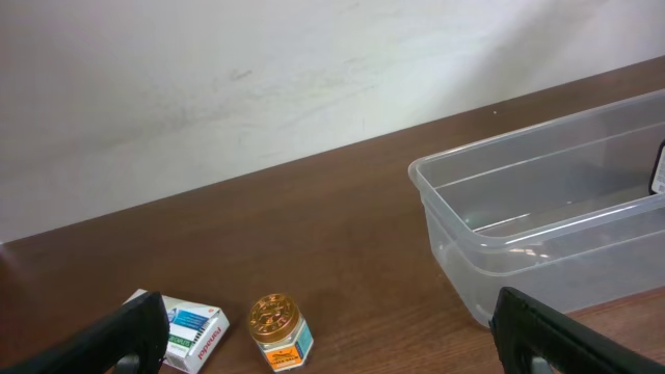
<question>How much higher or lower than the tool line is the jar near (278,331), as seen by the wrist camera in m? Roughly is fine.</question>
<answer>Down by 0.13 metres</answer>
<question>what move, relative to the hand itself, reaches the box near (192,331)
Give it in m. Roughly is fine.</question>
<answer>Left by 0.12 metres, down by 0.17 metres, forward by 0.14 metres</answer>
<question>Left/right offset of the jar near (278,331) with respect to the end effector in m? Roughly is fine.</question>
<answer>Left by 0.04 metres</answer>
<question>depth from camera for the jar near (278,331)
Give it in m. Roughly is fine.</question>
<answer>About 0.25 metres</answer>
